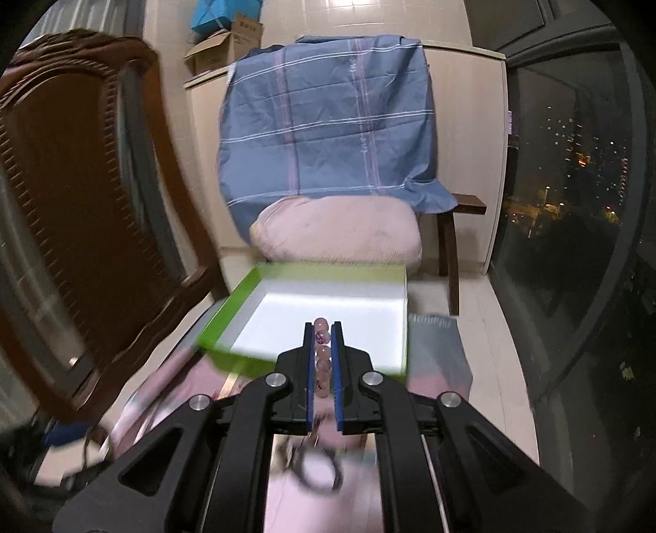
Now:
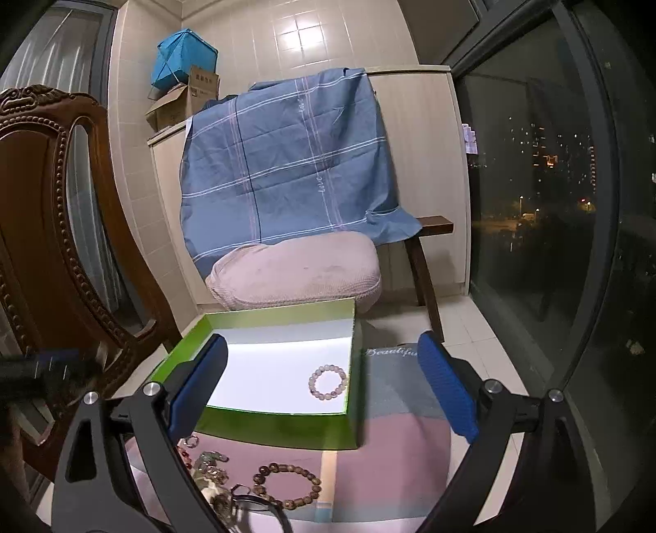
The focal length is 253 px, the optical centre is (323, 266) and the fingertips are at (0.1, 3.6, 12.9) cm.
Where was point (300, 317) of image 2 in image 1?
[355, 277]
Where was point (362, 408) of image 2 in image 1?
[408, 368]
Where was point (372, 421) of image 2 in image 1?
[413, 378]
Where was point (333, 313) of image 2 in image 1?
[385, 279]
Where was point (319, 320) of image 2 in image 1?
[372, 284]
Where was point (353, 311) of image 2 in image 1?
[405, 280]
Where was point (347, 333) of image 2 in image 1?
[400, 299]
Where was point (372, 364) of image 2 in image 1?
[413, 329]
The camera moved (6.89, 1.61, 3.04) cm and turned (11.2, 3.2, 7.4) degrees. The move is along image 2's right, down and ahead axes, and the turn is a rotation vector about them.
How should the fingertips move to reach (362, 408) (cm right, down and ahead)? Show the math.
Same point in image 1: (408, 368)
Lens distortion: too large to triangulate
Depth ≈ 25.8 cm
Right of the camera ≈ 4.5 cm
Down from the camera ≈ 16.5 cm
From the fingertips = (right, down, depth) − fingertips = (4.5, 16.5, 25.8) − (0.1, 3.6, 12.9) = (4.4, 12.9, 12.9) cm
Between the fingers? no
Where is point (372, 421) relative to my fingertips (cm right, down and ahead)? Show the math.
Same point in image 1: (413, 378)
Lens distortion: too large to triangulate
Depth ≈ 23.9 cm
Right of the camera ≈ 5.4 cm
Down from the camera ≈ 17.2 cm
From the fingertips = (right, down, depth) − fingertips = (5.4, 17.2, 23.9) − (0.1, 3.6, 12.9) = (5.3, 13.6, 11.0) cm
Between the fingers? no
